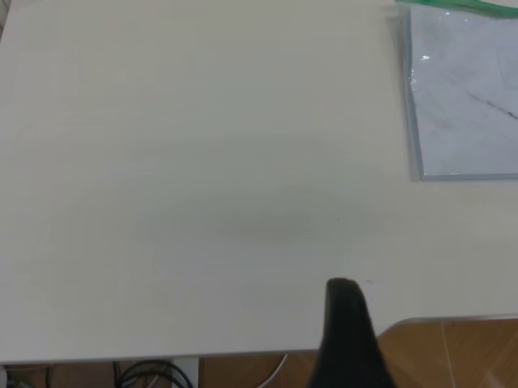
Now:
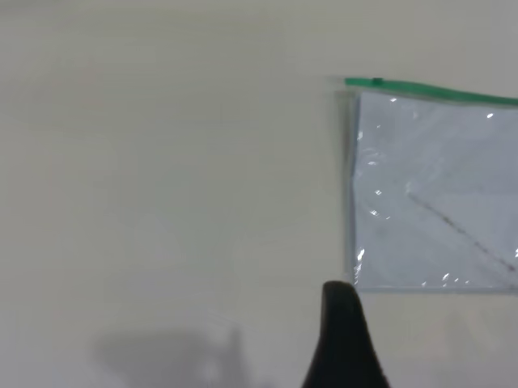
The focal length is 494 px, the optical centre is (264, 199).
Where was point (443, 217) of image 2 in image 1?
[507, 111]
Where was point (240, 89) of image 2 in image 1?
[295, 18]
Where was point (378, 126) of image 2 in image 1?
[430, 37]
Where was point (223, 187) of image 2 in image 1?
[284, 96]
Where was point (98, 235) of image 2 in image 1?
[173, 138]
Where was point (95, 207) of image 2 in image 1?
[170, 117]
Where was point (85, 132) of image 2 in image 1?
[159, 60]
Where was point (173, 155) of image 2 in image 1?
[237, 73]
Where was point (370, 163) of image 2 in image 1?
[425, 69]
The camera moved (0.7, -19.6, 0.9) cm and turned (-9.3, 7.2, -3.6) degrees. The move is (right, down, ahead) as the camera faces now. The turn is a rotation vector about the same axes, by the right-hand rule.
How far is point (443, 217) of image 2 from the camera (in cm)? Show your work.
Match in image 1: (507, 111)
Lens distortion: small
Corrected for the turn = (507, 111) rotated by (9.3, -7.2, 3.6) degrees = (449, 46)
Parallax in y = 46 - 217 = -171 px
Pixels from centre = 46 - 199 = -153 px
Depth = (focal length · move down - pixels from centre · move ahead) / parallax = (494 · (-19.6) - (-153) · 0.9) / (-171) = (-9682.4 - (-137.7)) / (-171) = -9544.7 / (-171) = 55.8 cm
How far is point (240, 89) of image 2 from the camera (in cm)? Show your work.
Match in image 1: (295, 18)
Lens distortion: small
Corrected for the turn = (295, 18) rotated by (9.3, -7.2, 3.6) degrees = (248, -79)
Parallax in y = -79 - 89 = -168 px
Pixels from centre = -79 - 199 = -278 px
Depth = (focal length · move down - pixels from centre · move ahead) / parallax = (494 · (-19.6) - (-278) · 0.9) / (-168) = (-9682.4 - (-250.2)) / (-168) = -9432.2 / (-168) = 56.1 cm
